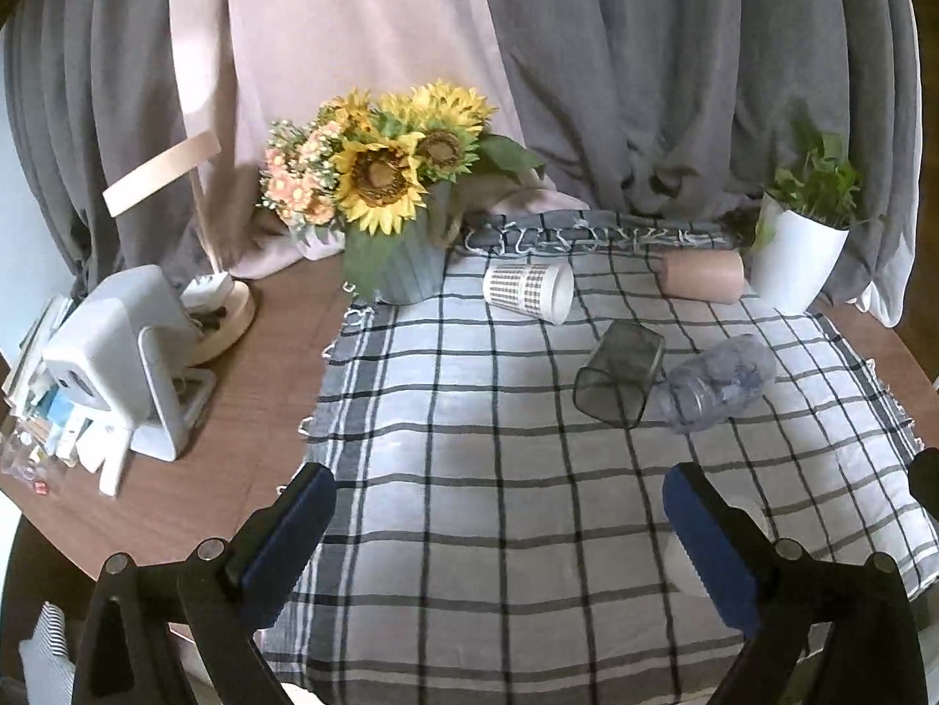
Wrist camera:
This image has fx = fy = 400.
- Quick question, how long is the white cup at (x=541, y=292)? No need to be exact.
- ~0.11 m
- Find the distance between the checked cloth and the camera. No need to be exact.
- ~0.26 m
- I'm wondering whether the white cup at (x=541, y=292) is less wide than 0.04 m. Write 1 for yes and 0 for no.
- 0
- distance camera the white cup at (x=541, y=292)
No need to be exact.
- ~0.42 m
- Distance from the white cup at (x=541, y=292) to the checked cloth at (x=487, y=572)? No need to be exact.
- ~0.28 m
